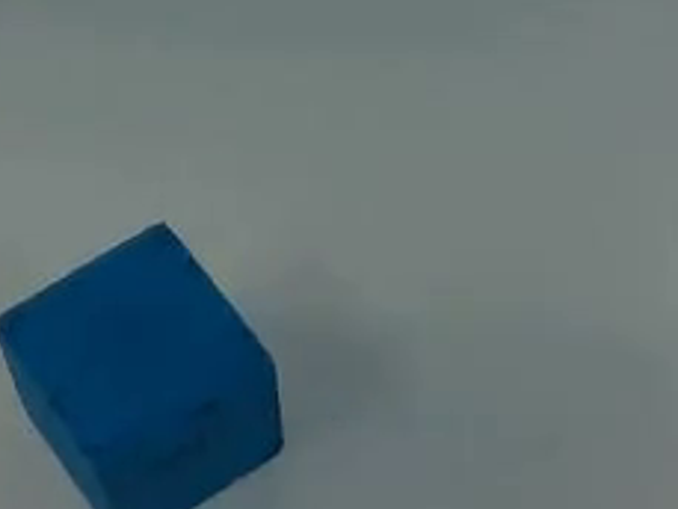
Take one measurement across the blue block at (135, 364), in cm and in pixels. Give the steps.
True span ≈ 6.6 cm
Endpoints: (75, 270), (217, 491)
Apparent span = √((217 - 75)² + (491 - 270)²) = 263 px
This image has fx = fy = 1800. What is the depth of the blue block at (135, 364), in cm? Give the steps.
Distance = focal length · true span / apparent span = 1800 · 6.6 / 263 = 45.2 cm
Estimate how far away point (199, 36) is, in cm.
53.4
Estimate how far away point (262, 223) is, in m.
0.497
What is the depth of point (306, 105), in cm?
51.8
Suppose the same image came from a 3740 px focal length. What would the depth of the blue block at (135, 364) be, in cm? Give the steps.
Distance = focal length · true span / apparent span = 3740 · 6.6 / 263 = 93.9 cm
